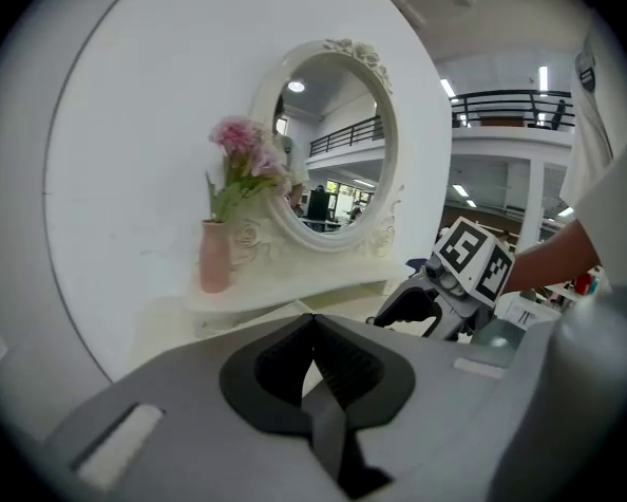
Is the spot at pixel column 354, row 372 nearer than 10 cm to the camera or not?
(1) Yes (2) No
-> (1)
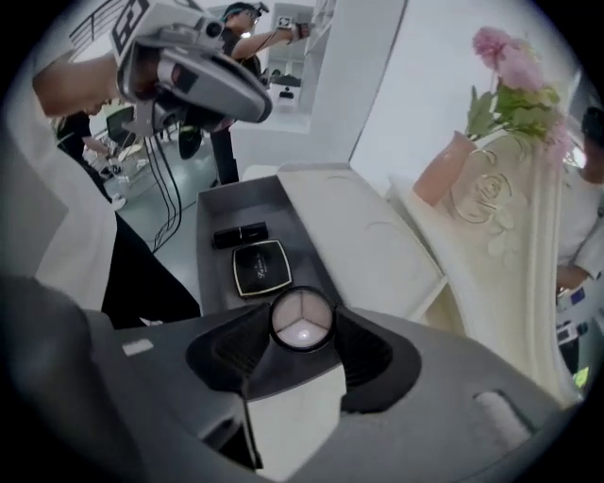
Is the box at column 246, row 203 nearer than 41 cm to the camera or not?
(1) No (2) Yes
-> (2)
